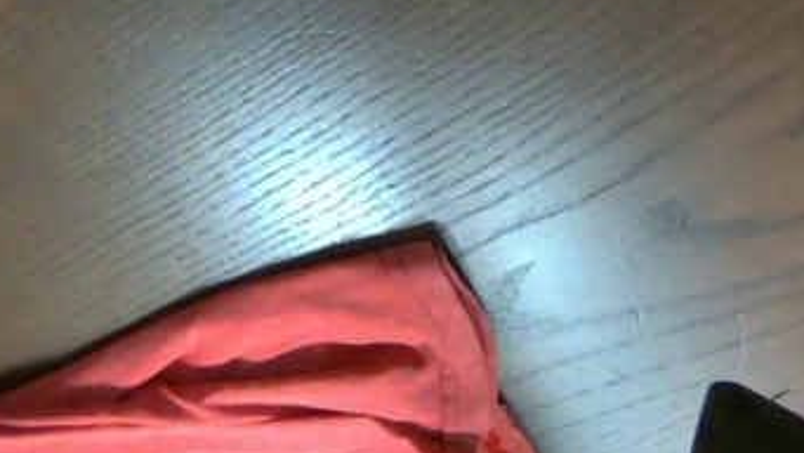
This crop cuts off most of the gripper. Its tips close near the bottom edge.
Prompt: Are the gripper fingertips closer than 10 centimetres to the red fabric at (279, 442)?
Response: no

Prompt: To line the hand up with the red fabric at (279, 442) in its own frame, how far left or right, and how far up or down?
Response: 1.5 centimetres left; 17.2 centimetres down

